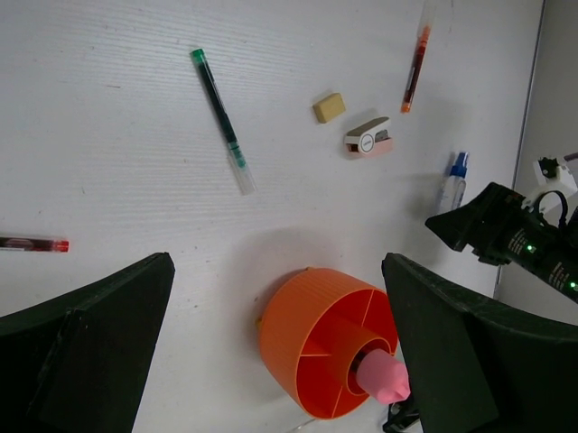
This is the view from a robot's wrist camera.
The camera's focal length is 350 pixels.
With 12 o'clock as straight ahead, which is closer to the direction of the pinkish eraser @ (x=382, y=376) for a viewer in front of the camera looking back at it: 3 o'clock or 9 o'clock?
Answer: 9 o'clock
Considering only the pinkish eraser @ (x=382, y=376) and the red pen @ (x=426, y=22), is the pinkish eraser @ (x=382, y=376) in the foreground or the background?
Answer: the foreground
